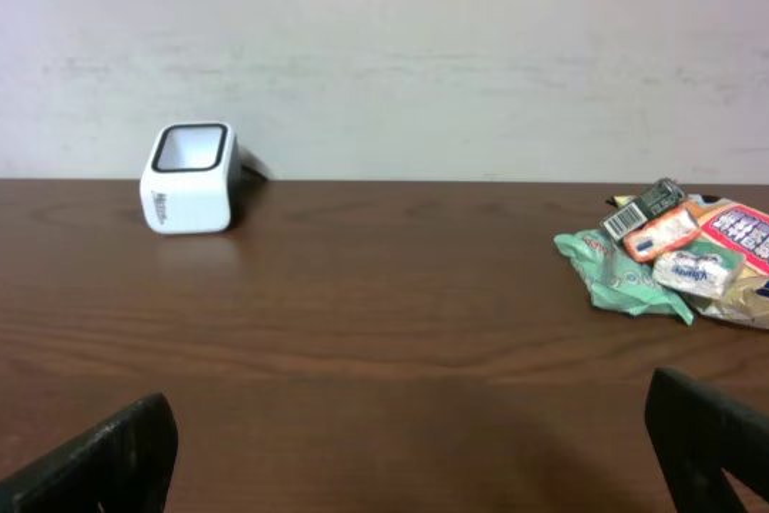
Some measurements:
- how much do we shift the wrist sideways to center the fingers on the packet at 624,289
In mm, please. Digits only. Positive means right.
= 178
- How far in the gripper's pointing direction does the packet at 624,289 lie beyond the fingertips, in mm? Digits only.
= 250
